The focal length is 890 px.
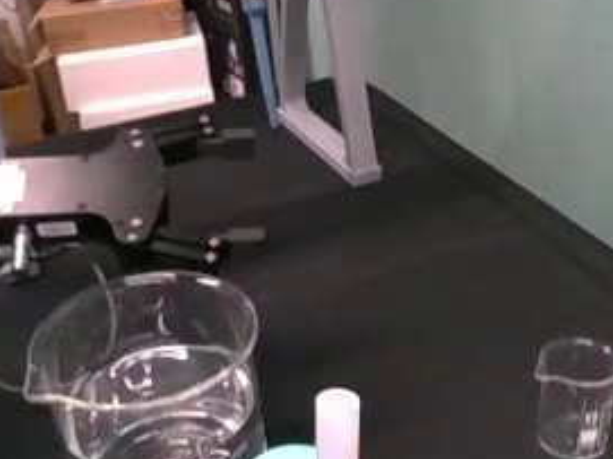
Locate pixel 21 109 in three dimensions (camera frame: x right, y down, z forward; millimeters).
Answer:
(-730, -307, 2262)

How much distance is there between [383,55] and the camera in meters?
1.513

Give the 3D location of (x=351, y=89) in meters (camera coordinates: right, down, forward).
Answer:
(0.035, -0.109, 0.701)

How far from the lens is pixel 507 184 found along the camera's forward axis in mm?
709

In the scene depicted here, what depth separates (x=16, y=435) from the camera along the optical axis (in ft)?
1.605

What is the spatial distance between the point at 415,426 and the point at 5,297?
31.0 cm

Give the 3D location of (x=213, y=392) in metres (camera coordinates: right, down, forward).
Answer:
(-0.035, 0.061, 0.334)

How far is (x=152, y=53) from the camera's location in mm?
1843

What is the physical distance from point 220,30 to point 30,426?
1.479 meters

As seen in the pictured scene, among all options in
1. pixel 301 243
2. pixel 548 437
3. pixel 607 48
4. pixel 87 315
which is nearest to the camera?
pixel 87 315

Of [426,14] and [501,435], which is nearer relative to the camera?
[501,435]

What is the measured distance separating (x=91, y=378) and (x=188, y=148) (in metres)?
0.179

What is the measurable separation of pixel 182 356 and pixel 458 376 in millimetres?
185

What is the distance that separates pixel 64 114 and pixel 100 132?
1046 millimetres

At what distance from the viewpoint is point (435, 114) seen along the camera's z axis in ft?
4.569

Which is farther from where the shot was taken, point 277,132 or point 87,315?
point 277,132

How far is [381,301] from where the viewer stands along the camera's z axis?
1.900 feet

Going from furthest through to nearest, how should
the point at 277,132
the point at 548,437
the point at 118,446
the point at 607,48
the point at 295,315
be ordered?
1. the point at 607,48
2. the point at 277,132
3. the point at 295,315
4. the point at 548,437
5. the point at 118,446

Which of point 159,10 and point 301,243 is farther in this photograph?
point 159,10

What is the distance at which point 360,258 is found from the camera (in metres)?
0.629

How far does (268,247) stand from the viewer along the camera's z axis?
65.1cm

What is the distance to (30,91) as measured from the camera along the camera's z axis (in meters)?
2.243
